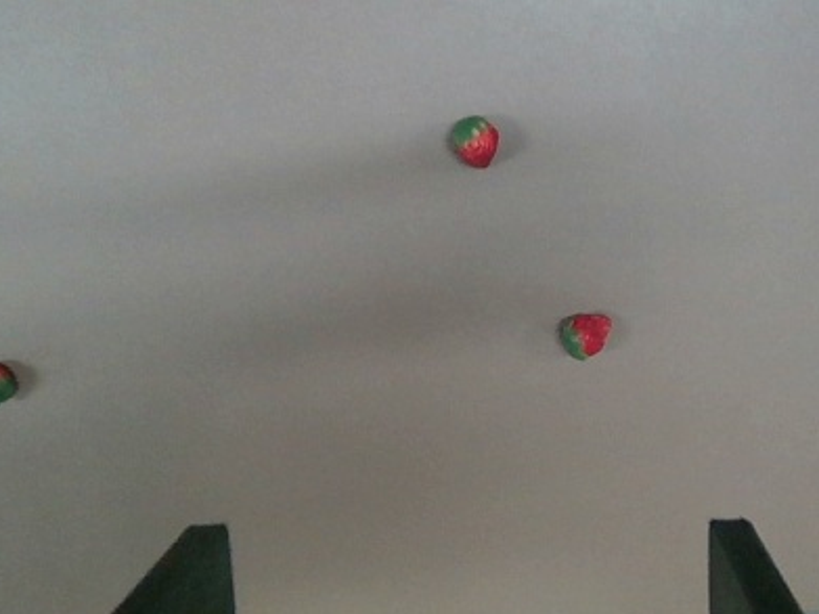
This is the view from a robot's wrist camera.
* **range to the small red strawberry at pixel <472, 133> from gripper tips:** 39.8 centimetres
